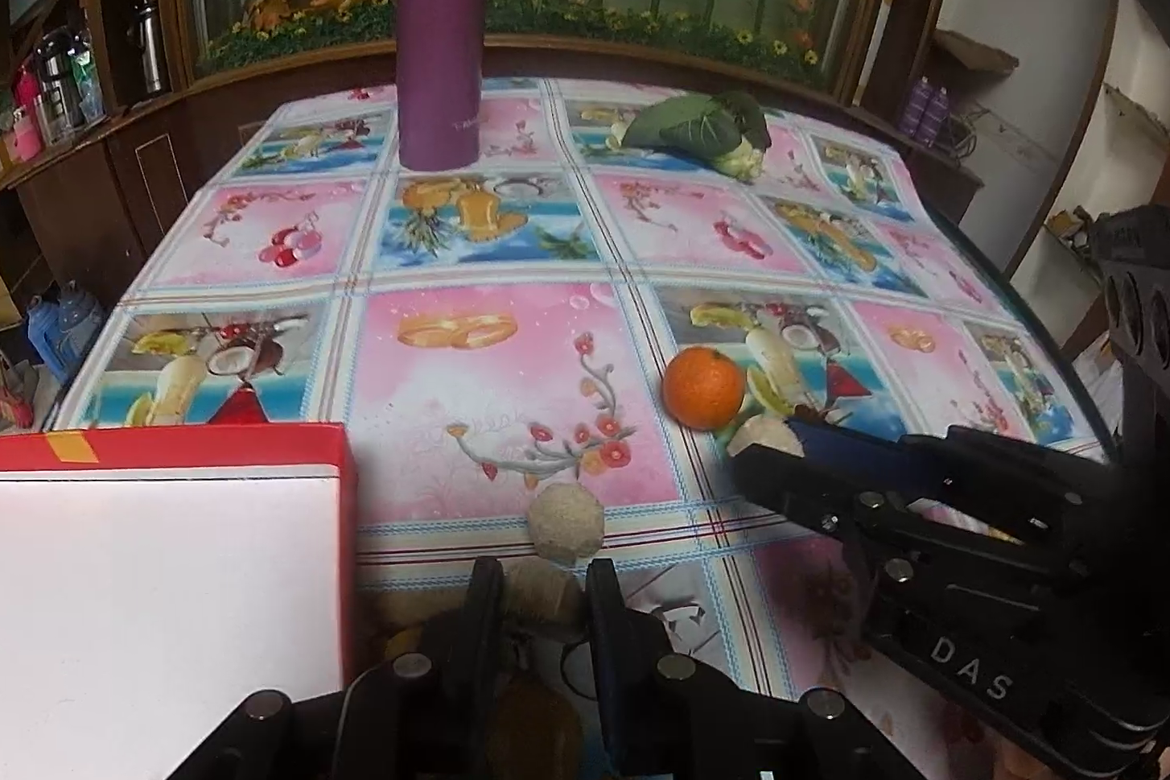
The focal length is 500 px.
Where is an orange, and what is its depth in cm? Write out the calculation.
Position in the image: (703, 387)
Edges: (688, 426), (718, 351)
Span in pixels = √((718 − 688)² + (426 − 351)²) = 81 px
True span ≈ 3.1 cm
Depth = focal length × true span ÷ span in pixels = 500 × 3.1 ÷ 81 = 19.1 cm
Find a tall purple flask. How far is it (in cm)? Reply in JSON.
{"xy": [453, 56], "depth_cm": 25.7}
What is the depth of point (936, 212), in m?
0.450
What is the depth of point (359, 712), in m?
0.064
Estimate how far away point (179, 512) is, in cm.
14.4
